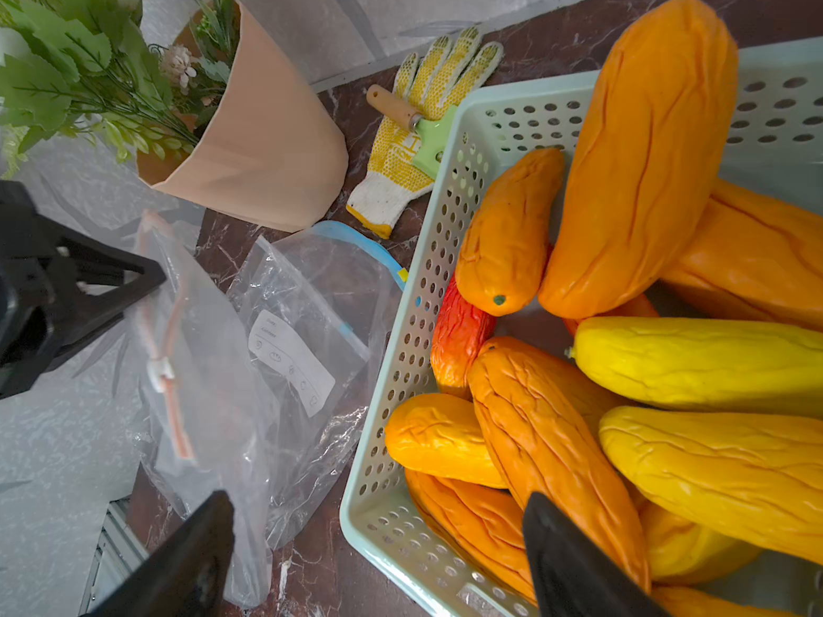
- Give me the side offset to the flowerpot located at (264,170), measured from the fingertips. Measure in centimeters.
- 11.7 centimeters left
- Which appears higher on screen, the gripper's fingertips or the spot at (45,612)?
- the gripper's fingertips
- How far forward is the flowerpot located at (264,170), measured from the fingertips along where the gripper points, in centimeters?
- 32.5 centimeters
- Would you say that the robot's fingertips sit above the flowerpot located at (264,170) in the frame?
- no
